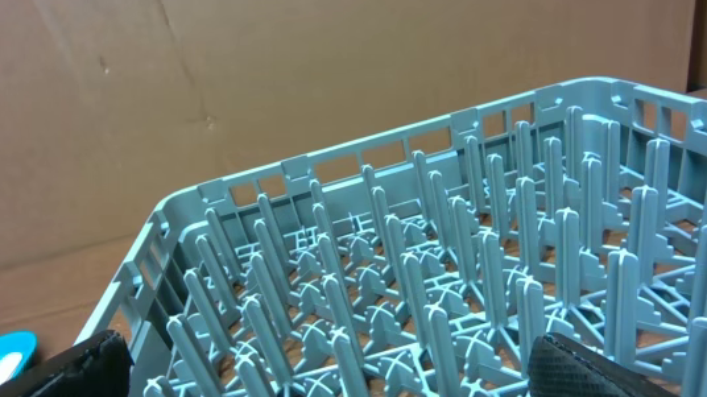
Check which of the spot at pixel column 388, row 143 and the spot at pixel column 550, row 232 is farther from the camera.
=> the spot at pixel column 388, row 143
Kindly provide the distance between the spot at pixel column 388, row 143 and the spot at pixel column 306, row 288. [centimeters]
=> approximately 18.3 centimeters
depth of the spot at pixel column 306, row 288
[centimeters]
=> approximately 35.9 centimeters
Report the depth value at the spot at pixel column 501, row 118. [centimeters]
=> approximately 48.8 centimeters
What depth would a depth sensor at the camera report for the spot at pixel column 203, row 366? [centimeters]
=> approximately 28.1 centimeters
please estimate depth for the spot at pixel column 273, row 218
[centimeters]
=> approximately 44.2 centimeters
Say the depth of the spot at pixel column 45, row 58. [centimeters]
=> approximately 51.8 centimeters
